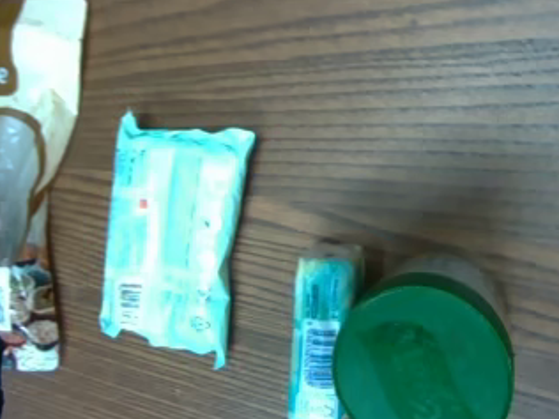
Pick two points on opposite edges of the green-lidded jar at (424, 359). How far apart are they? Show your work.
Actual size ≈ 6.3 cm
Edge pixels: (335, 359), (512, 359)
Size in pixels = 512 − 335 = 177 px
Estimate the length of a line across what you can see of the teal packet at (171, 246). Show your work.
Actual size ≈ 12.1 cm
Edge pixels: (159, 345), (186, 131)
Size in pixels = √((186 − 159)² + (345 − 131)²) = 216 px
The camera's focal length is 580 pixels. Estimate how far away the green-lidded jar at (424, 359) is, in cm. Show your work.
Depth = focal length × actual size / size in pixels = 580 × 6.3 / 177 = 20.6 cm
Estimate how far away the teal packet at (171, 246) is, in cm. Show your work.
Depth = focal length × actual size / size in pixels = 580 × 12.1 / 216 = 32.5 cm
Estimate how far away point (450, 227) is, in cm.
28.5
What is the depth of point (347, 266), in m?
0.253
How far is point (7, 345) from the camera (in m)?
0.342
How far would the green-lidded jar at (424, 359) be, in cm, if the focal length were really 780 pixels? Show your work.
Depth = focal length × actual size / size in pixels = 780 × 6.3 / 177 = 27.8 cm
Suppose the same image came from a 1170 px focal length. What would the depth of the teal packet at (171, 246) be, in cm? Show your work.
Depth = focal length × actual size / size in pixels = 1170 × 12.1 / 216 = 65.5 cm
